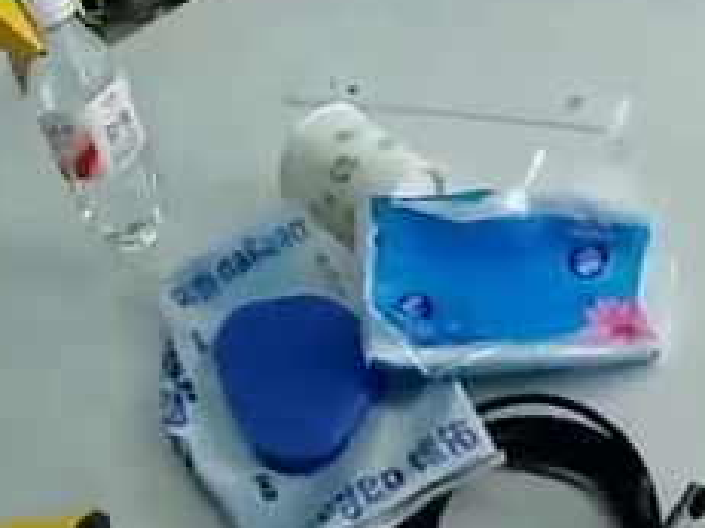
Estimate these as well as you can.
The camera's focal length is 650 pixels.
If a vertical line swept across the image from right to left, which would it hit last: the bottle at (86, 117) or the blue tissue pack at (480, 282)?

the bottle

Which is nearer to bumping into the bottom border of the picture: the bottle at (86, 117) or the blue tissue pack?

the blue tissue pack

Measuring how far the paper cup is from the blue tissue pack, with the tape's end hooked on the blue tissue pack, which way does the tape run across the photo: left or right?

left

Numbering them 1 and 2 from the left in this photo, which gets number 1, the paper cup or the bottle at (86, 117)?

the bottle

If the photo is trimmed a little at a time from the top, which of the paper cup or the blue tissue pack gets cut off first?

the paper cup

